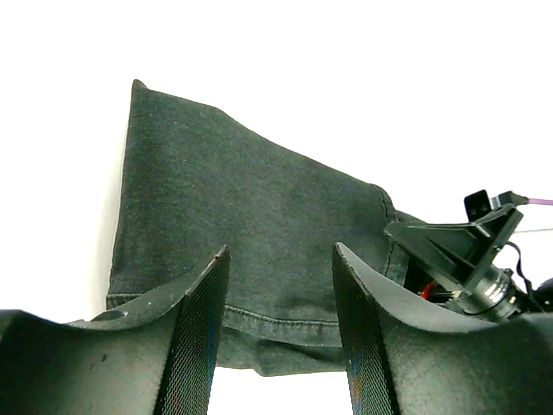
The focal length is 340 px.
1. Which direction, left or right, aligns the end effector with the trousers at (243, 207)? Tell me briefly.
Left, judging by the image.
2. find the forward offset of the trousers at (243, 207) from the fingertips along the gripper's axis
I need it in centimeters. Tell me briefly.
About 10.4 cm along the axis.
